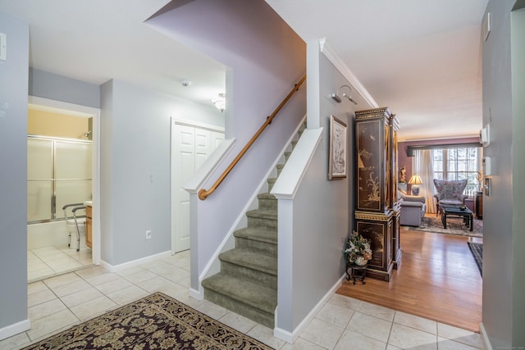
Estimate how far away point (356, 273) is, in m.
2.936
